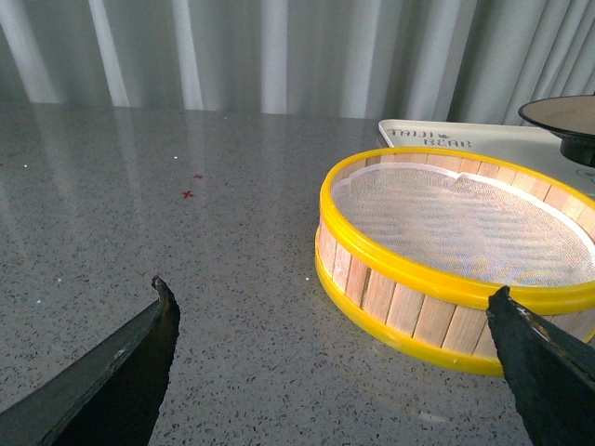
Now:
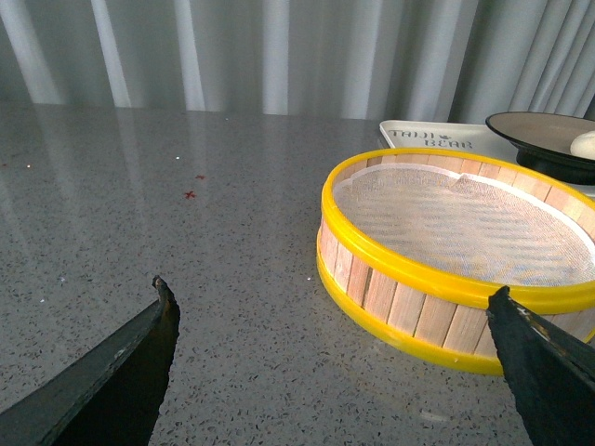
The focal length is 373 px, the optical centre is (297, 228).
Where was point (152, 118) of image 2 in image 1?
[151, 117]
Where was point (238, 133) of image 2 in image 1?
[236, 132]
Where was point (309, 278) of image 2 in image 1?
[307, 278]
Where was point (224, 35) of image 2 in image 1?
[222, 34]
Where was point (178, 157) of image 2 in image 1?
[176, 156]
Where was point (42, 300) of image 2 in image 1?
[38, 301]
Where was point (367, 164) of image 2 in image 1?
[366, 164]
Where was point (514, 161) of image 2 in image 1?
[513, 159]
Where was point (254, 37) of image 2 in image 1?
[252, 36]
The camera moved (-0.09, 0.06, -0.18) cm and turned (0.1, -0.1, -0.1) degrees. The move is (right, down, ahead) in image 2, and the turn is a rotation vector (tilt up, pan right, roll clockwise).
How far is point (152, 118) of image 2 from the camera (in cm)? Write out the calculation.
Same point in image 1: (151, 117)
Lens distortion: small
Corrected for the turn = (151, 117) rotated by (-0.1, 0.1, 0.1) degrees = (152, 118)
Shift in x = 152 - 152 = 0 px, too small to triangulate
Estimated depth ≈ 67.7 cm
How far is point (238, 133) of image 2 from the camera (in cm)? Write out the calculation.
Same point in image 1: (236, 132)
Lens distortion: small
Corrected for the turn = (236, 132) rotated by (-0.1, 0.1, 0.1) degrees = (237, 133)
Shift in x = 237 - 238 = -1 px, too small to triangulate
Estimated depth ≈ 62.1 cm
